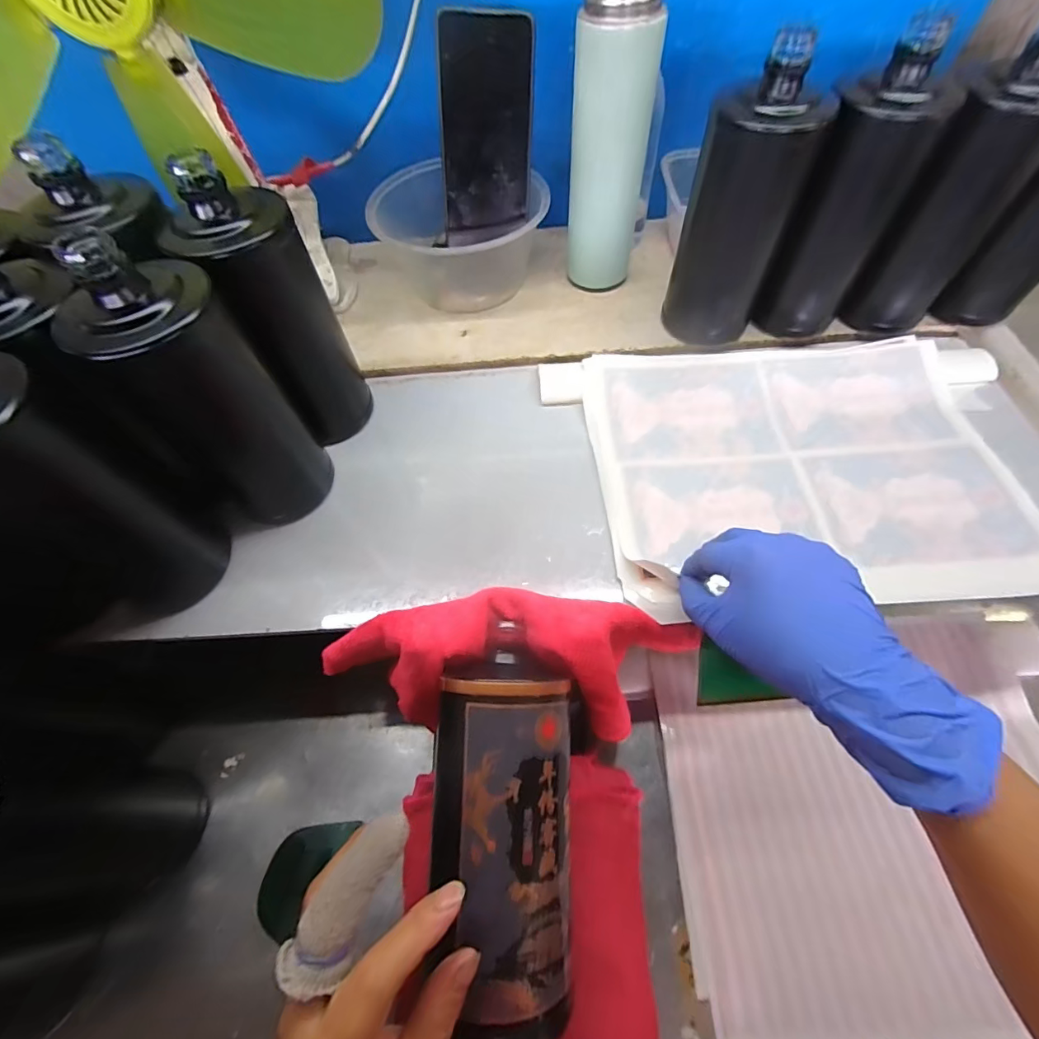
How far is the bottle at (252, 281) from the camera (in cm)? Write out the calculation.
Endpoints: (168, 159), (372, 410)
True size ≈ 23.2 cm
Size in the image = √((372 - 168)² + (410 - 159)²) = 323 px
Focal length ≈ 470 px
Distance from the camera = focal length × true size / size in the image = 470 × 23.2 / 323 = 33.8 cm
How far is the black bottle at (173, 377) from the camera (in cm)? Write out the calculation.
Endpoints: (57, 239), (329, 492)
True size ≈ 24.1 cm
Size in the image = √((329 - 57)² + (492 - 239)²) = 371 px
Distance from the camera = focal length × true size / size in the image = 470 × 24.1 / 371 = 30.5 cm
